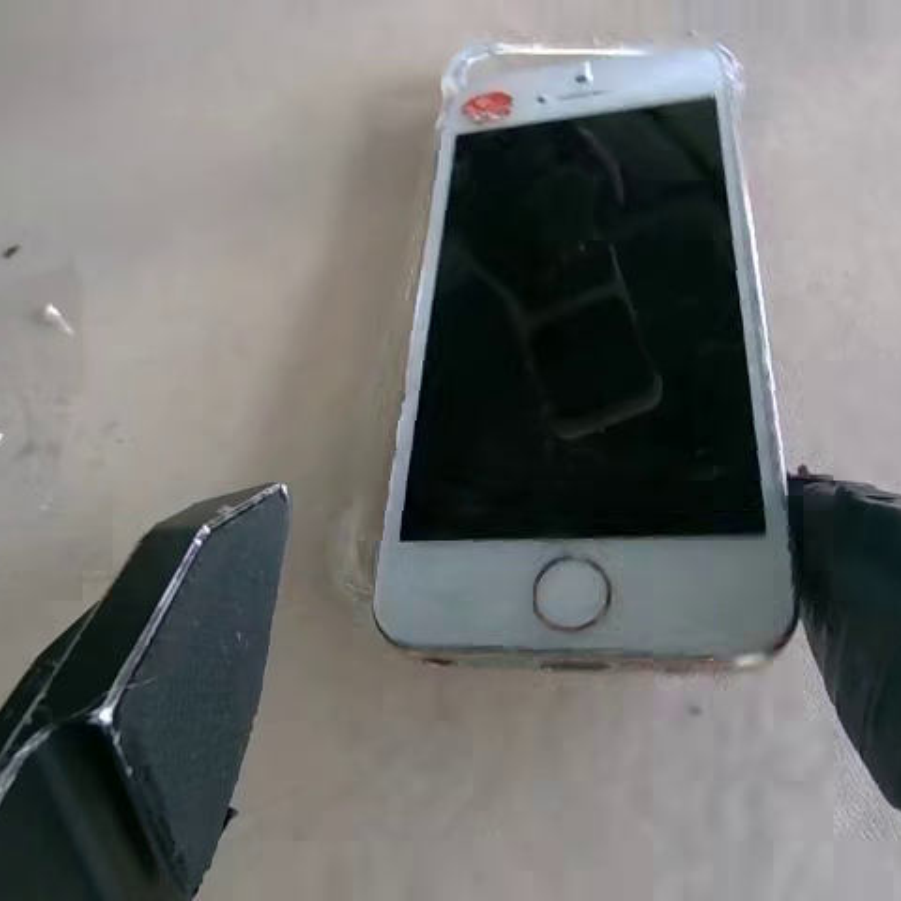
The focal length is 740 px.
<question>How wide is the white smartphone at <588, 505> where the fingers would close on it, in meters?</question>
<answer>Just about 0.05 meters.</answer>
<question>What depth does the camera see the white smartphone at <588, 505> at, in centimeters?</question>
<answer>About 10 centimeters.</answer>
